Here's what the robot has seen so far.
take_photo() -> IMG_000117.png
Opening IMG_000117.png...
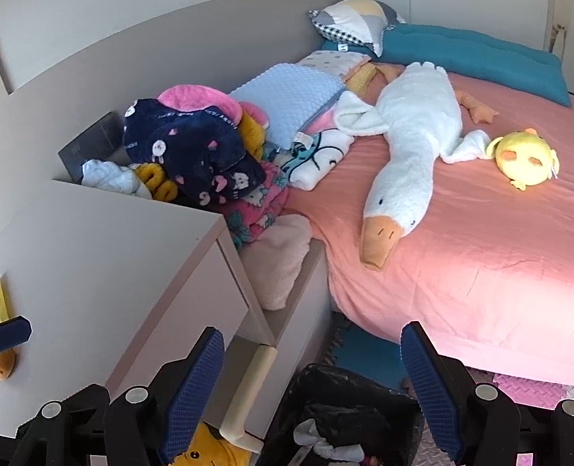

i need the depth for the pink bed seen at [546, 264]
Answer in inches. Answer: roughly 21.3 inches
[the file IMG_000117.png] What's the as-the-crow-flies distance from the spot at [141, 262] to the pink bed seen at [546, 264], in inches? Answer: roughly 30.5 inches
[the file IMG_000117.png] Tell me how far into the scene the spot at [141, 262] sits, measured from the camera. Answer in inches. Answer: roughly 12.7 inches
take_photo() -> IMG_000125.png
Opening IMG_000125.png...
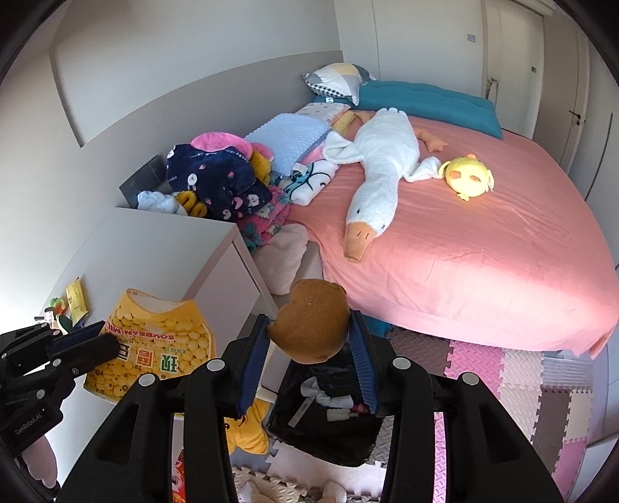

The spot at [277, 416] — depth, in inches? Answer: roughly 25.7 inches
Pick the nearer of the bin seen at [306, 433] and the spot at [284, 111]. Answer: the bin seen at [306, 433]
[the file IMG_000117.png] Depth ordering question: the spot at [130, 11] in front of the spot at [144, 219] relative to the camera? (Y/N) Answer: N
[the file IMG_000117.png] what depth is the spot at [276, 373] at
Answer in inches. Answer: roughly 23.9 inches
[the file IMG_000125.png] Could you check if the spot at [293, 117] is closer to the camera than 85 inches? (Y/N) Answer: Y
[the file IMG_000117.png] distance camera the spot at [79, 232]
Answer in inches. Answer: roughly 15.1 inches
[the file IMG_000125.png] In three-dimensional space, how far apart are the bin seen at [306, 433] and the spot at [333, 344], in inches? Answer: roughly 32.7 inches
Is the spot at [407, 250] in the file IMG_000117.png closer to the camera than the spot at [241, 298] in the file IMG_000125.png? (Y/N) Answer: N
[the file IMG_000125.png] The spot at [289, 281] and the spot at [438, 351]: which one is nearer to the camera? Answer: the spot at [289, 281]
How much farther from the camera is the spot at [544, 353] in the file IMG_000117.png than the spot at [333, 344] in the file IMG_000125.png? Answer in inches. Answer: 19.6 inches
